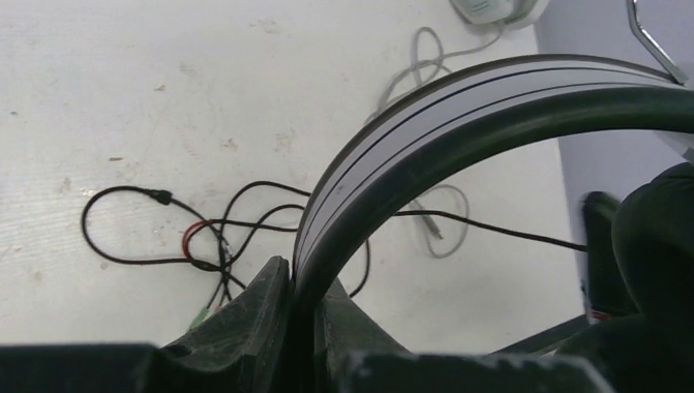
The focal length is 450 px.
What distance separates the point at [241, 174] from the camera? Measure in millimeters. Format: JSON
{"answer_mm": 518}

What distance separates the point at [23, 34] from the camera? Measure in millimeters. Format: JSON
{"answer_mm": 420}

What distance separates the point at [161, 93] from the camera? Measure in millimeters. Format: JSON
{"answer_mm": 482}

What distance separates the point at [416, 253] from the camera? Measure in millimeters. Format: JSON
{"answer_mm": 632}

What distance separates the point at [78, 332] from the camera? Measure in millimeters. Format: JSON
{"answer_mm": 414}

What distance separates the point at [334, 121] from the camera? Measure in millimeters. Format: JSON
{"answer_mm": 589}

